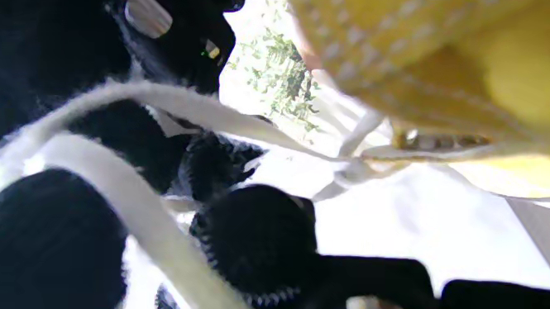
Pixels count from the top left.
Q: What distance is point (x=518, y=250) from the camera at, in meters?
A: 0.46m
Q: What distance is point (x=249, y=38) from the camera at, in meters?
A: 0.60m
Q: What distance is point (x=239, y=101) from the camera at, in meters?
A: 0.61m
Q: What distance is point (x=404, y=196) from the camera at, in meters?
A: 0.50m
